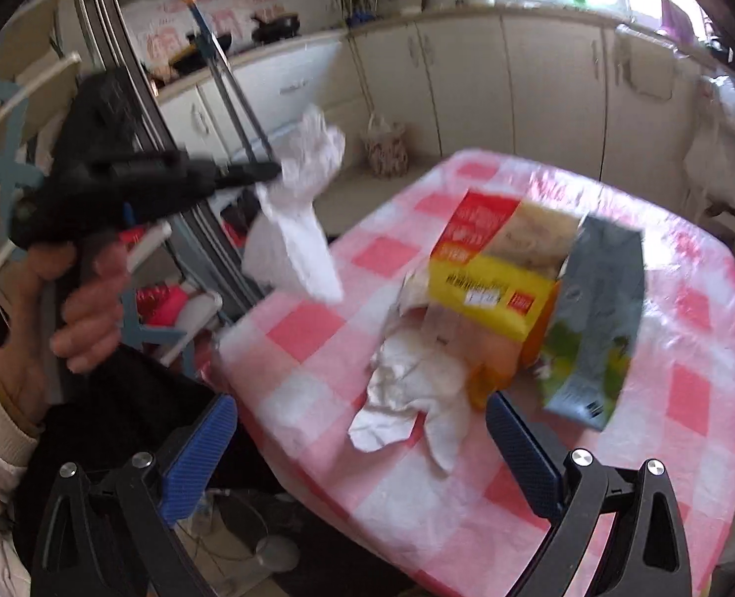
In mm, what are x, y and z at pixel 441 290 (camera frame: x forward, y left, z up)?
(193, -48, 6)

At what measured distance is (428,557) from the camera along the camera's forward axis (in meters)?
0.12

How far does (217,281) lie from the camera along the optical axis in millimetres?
632

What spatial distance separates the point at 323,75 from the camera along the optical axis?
108.8 cm

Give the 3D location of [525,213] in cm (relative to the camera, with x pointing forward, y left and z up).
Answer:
(18.6, -11.0, 6.0)

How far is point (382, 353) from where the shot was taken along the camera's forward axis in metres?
0.23

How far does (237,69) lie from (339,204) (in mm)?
761

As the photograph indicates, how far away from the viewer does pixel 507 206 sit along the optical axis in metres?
0.20

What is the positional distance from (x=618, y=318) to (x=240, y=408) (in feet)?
0.89

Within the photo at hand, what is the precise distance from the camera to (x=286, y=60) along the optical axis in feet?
3.06

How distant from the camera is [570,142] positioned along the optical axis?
817mm

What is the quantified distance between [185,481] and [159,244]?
15.95 inches

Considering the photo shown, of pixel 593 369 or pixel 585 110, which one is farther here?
pixel 585 110

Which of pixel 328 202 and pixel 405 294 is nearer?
pixel 405 294

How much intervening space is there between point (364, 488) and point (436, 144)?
1433 millimetres

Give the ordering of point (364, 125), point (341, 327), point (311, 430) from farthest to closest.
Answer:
point (364, 125) > point (341, 327) > point (311, 430)

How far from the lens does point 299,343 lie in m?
0.25

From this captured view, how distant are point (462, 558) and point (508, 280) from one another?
6.54 inches

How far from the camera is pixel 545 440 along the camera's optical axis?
73 millimetres

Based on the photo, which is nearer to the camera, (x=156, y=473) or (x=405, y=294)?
(x=156, y=473)

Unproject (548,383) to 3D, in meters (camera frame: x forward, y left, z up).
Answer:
(0.142, -0.100, -0.045)

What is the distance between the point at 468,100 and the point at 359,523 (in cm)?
133.4

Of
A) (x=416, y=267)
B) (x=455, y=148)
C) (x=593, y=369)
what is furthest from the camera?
(x=455, y=148)
